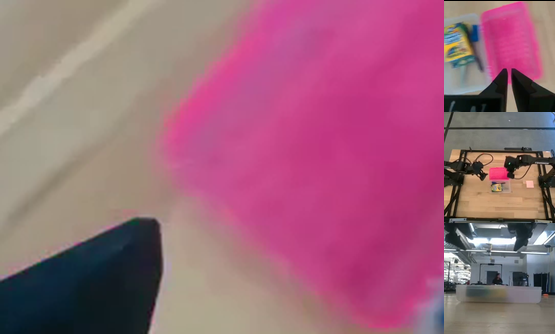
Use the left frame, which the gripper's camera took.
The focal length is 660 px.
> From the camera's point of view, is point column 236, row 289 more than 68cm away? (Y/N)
N
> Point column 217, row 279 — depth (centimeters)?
Roughly 31.3cm from the viewpoint.
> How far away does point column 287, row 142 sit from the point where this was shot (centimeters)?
It's 32.8cm away.
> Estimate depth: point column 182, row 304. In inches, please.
Looks like 12.2in.
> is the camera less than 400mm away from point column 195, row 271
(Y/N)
Y
